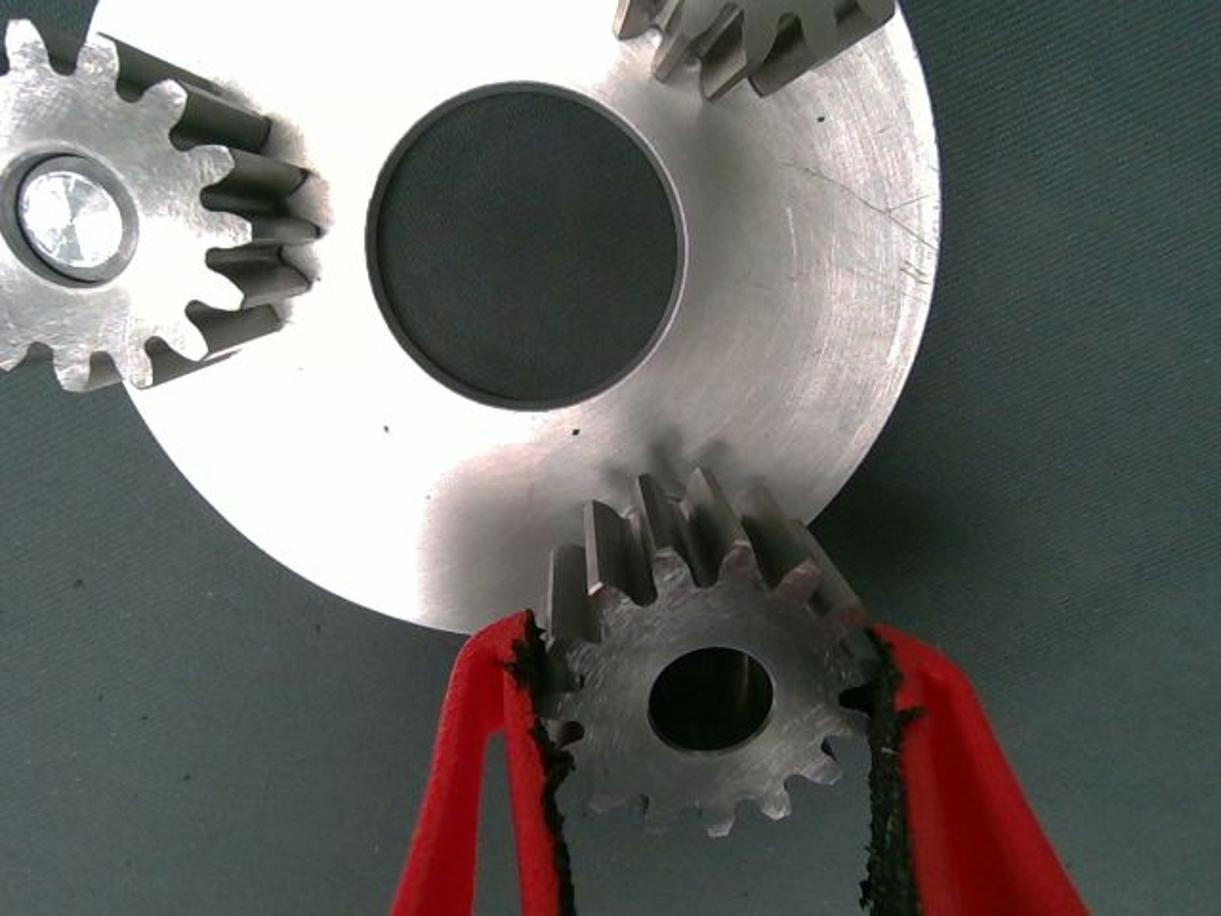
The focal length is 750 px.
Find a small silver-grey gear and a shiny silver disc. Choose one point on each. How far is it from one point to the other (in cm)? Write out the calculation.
Small silver-grey gear: at (689, 602), depth ≈ 8.4 cm
Shiny silver disc: at (413, 497), depth ≈ 12.6 cm
Gap across the image ≈ 4.4 cm
Depth gap = 12.6 - 8.4 = 4.2 cm
Total distance = sqrt(gap across the image^2 + depth gap^2) = sqrt(4.4^2 + 4.2^2) = 6.1 cm
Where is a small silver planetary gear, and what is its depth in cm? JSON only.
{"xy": [765, 42], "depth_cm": 8.6}
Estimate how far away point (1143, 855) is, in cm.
17.3
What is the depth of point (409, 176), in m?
0.116
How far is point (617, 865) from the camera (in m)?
0.162
